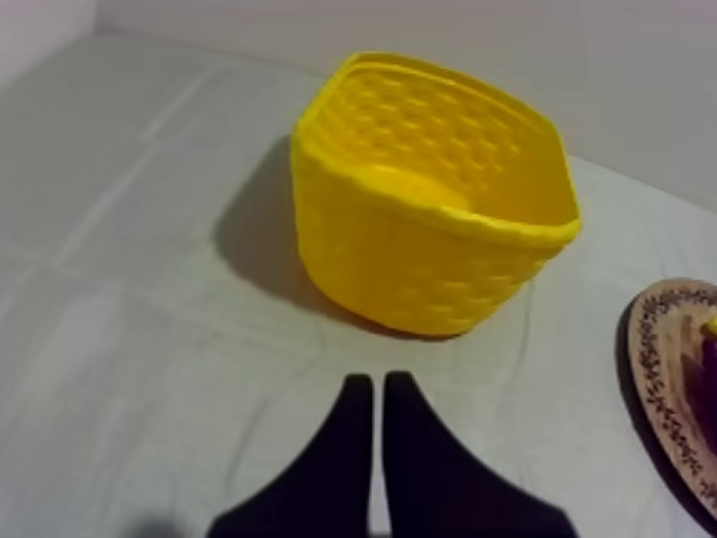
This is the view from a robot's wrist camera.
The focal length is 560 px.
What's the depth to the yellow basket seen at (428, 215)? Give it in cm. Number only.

30.0

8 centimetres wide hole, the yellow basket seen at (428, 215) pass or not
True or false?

False

